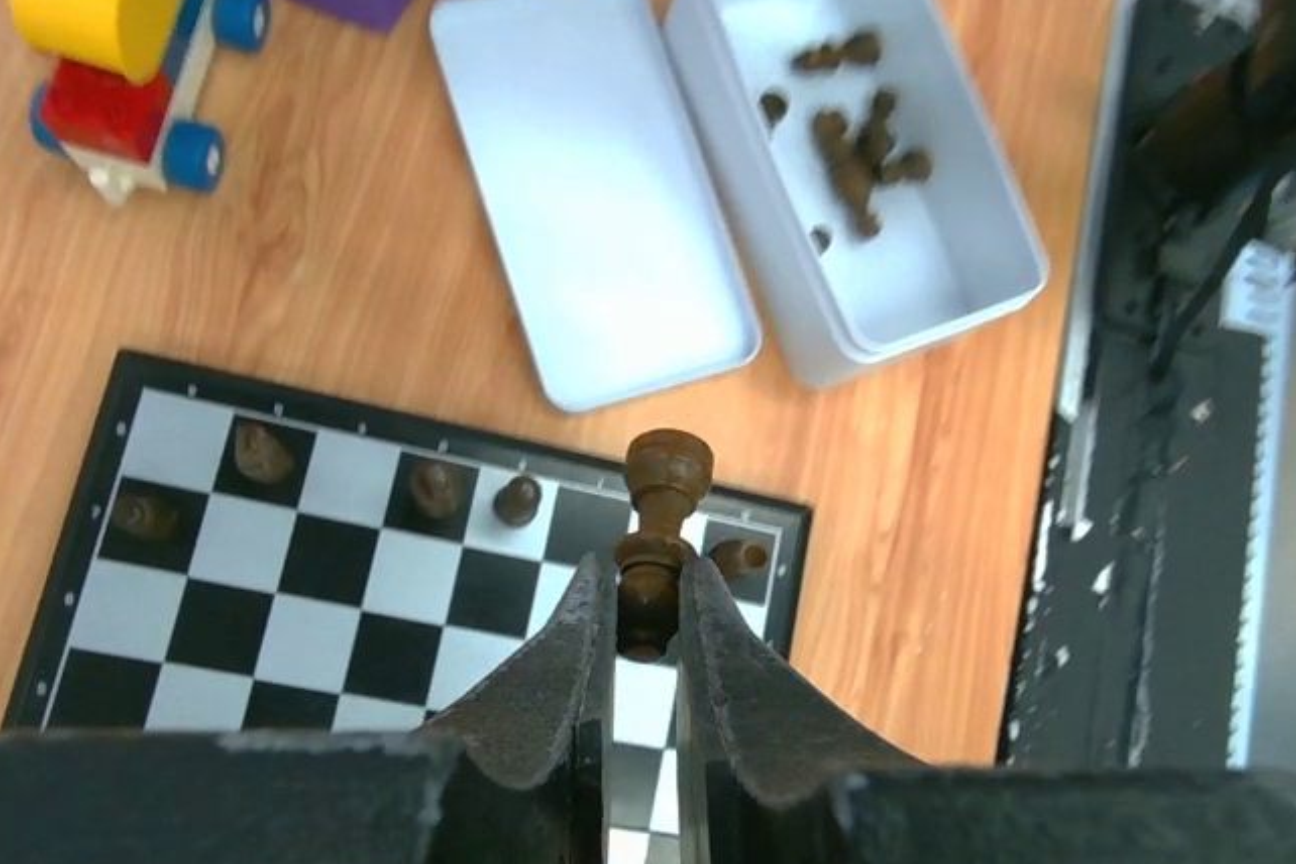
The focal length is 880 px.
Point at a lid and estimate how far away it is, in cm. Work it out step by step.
Pixel: (558, 73)
Edges: (487, 215), (698, 147)
Size in pixels = √((698 − 487)² + (215 − 147)²) = 222 px
Actual size ≈ 10.3 cm
Distance from the camera = focal length × actual size / size in pixels = 880 × 10.3 / 222 = 40.8 cm
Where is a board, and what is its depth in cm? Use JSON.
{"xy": [313, 612], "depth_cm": 32.6}
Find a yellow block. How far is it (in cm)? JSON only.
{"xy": [118, 29], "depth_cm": 27.9}
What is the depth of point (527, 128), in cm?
38.6
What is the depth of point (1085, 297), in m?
0.443
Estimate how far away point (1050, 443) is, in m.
0.430
